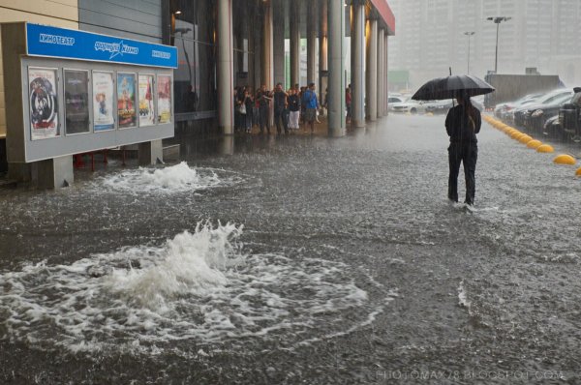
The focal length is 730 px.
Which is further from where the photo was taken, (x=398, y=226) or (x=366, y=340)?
(x=398, y=226)

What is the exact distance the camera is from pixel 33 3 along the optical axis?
14.0m

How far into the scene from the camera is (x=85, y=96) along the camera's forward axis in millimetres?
12852

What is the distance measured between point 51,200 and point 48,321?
5821mm

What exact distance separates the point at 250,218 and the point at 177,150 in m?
9.43

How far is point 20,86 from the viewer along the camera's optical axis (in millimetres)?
10867

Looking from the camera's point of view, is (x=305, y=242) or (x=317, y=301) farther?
(x=305, y=242)

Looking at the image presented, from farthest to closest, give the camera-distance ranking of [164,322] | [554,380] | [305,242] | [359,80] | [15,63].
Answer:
[359,80]
[15,63]
[305,242]
[164,322]
[554,380]

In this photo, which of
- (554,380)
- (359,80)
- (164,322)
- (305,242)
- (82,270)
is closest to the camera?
(554,380)

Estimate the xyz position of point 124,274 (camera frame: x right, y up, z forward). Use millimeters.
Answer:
(-1399, -689, 6141)

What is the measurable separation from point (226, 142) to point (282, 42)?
2058cm

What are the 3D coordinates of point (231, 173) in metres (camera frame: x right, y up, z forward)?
(-1.12, 0.36, 13.92)

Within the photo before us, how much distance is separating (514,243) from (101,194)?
6308 millimetres

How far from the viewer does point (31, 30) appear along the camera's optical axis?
10.9 meters

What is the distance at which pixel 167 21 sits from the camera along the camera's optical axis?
2189 centimetres

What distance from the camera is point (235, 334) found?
189 inches

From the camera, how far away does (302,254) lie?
7.07 meters

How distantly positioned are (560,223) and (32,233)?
6.12 metres

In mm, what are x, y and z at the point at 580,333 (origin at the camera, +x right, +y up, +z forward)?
(1920, -933, 4828)

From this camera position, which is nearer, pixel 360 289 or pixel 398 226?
pixel 360 289

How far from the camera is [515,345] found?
4.57 m

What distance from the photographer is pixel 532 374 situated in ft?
13.5

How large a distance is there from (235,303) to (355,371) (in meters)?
1.54
